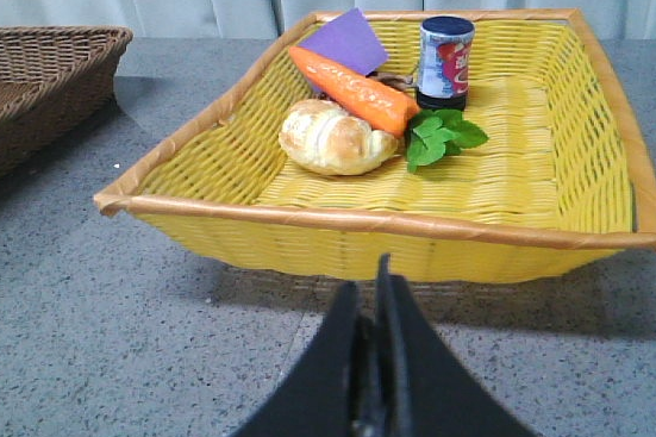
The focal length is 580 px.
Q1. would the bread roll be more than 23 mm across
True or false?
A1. True.

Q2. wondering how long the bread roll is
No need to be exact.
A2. Maybe 78 mm.

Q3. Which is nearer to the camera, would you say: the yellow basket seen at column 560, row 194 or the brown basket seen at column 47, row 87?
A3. The yellow basket sits closer.

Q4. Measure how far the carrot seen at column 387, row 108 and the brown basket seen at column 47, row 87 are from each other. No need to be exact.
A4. My estimate is 292 mm.

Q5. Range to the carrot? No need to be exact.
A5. That's 467 mm.

